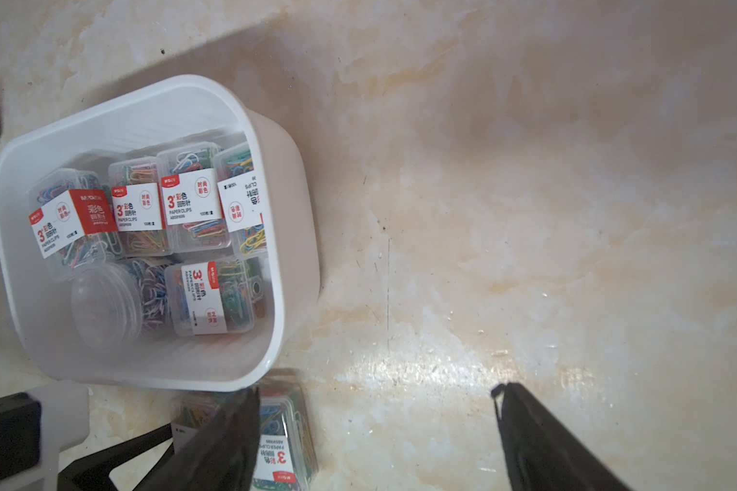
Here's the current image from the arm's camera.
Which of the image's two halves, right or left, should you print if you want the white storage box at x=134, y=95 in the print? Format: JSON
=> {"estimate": "left"}
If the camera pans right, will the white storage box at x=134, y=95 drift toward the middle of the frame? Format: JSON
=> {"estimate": "no"}
